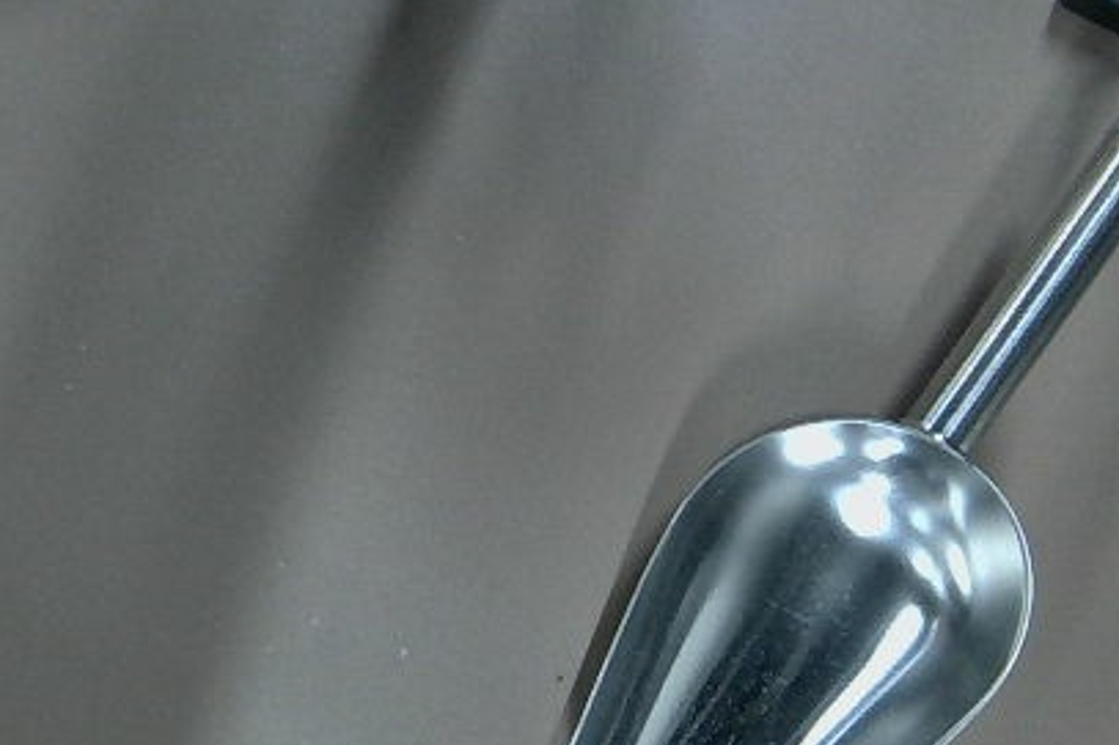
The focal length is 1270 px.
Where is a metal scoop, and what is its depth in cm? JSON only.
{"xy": [828, 603], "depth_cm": 34.8}
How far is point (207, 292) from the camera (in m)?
0.360
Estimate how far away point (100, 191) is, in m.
0.358
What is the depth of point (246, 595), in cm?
36.2
